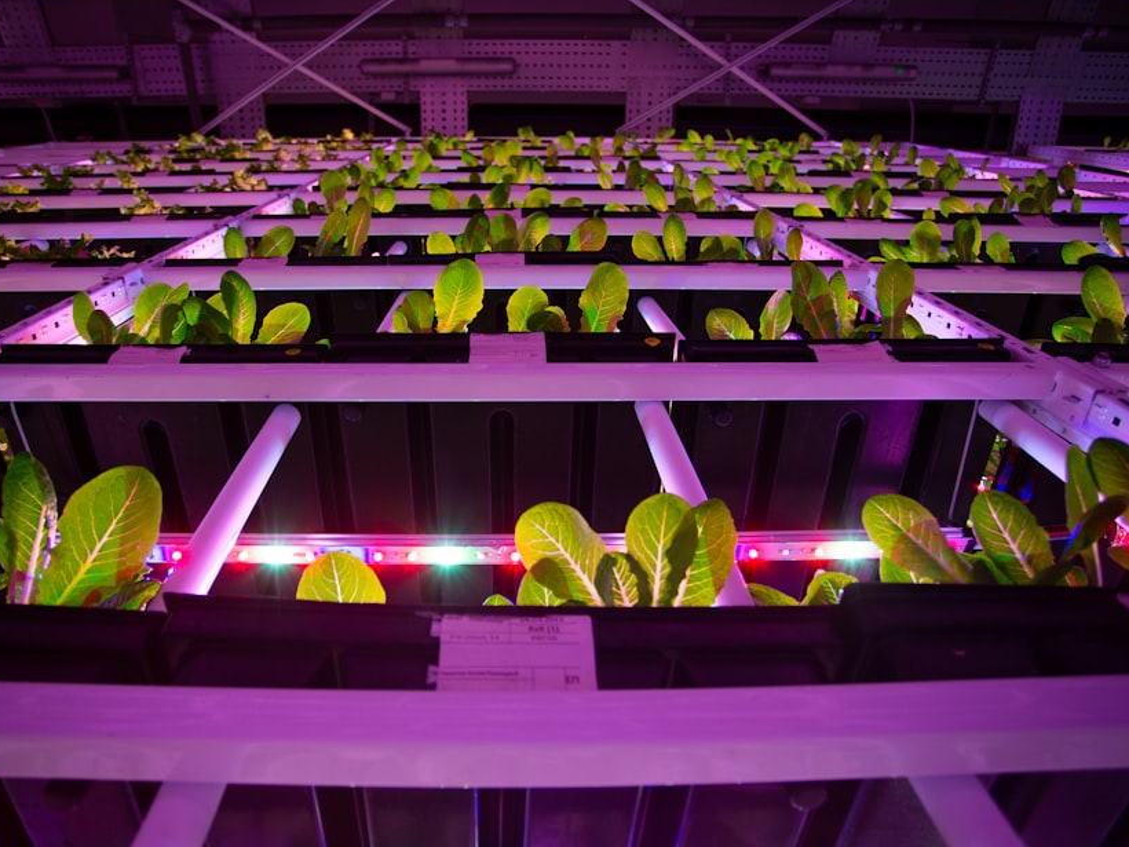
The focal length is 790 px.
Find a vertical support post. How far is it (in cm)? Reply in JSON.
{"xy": [683, 481], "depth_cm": 63.1}
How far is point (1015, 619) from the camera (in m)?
0.453
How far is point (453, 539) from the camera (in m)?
0.833
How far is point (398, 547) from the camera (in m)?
0.815
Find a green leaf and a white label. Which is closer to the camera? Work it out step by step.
Green leaf: at (25, 525), depth ≈ 55.4 cm
White label: at (516, 653), depth ≈ 44.2 cm
Comparison: 44.2 < 55.4
Answer: white label
